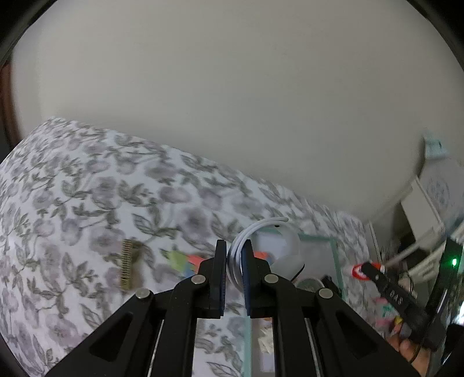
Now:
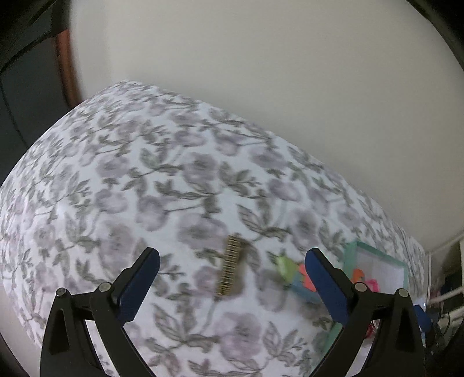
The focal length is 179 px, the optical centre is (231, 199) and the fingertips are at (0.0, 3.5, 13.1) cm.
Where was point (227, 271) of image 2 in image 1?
[123, 267]
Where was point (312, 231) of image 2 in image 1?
[202, 225]
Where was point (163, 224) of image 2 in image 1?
[79, 239]
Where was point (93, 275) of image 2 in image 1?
[39, 289]
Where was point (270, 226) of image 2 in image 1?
[161, 227]
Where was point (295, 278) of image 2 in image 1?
[186, 268]
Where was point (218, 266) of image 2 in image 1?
[120, 265]
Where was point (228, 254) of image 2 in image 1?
[123, 254]
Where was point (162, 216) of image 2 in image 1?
[78, 233]
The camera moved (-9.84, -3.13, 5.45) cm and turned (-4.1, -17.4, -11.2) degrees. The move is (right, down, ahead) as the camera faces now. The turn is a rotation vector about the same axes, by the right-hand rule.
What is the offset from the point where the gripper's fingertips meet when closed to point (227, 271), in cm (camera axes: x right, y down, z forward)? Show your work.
Same point in image 1: (123, 267)
Lens distortion: too large to triangulate
Depth by eye ≈ 21.3 cm
Right of the camera ≈ -0.5 cm
Down from the camera ≈ 9.1 cm
From the fingertips = (right, down, depth) - fingertips = (-0.5, 9.1, 21.3) - (0.0, 3.5, 13.1) = (-0.5, 5.6, 8.2) cm
Would the fingertips close on that exact spot? no
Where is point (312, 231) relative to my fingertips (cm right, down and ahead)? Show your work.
Same point in image 1: (202, 225)
Lens distortion: too large to triangulate
Depth by eye ≈ 28.5 cm
Right of the camera ≈ 14.1 cm
Down from the camera ≈ 5.6 cm
From the fingertips = (right, down, depth) - fingertips = (14.1, 5.6, 28.5) - (0.0, 3.5, 13.1) = (14.1, 2.1, 15.4) cm
Would the fingertips close on that exact spot? no
